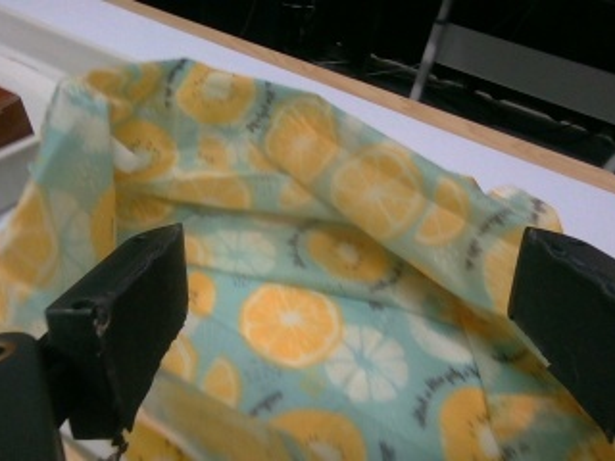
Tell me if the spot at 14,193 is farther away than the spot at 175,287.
Yes
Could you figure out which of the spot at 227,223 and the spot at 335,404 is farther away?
The spot at 227,223
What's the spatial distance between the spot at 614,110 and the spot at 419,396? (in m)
Roughly 1.708 m
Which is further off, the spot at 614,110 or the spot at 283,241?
The spot at 614,110
